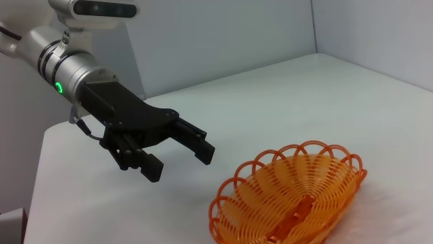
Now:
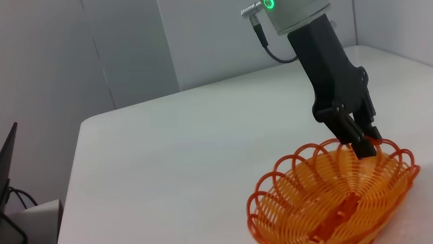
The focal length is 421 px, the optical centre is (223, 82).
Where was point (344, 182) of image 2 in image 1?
[301, 185]
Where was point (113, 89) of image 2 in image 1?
hidden
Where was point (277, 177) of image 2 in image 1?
[238, 182]
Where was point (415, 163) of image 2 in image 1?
[363, 167]
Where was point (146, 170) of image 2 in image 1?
[112, 177]
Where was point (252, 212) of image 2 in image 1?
[214, 216]
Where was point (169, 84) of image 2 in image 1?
[136, 90]
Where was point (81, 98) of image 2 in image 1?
[46, 105]
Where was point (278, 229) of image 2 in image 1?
[238, 231]
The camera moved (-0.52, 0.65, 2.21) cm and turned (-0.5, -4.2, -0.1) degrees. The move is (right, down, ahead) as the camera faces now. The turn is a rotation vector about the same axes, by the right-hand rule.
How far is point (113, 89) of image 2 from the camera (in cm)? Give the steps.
In image 1: hidden, so can't triangulate
Estimated depth ≈ 118.9 cm
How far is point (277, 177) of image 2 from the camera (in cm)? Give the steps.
In image 1: (238, 182)
Lens distortion: small
Corrected for the turn = (238, 182) rotated by (0.5, 4.2, 0.1) degrees = (269, 179)
Parallax in x = 269 − 277 = -8 px, too small to triangulate
Estimated depth ≈ 47.2 cm
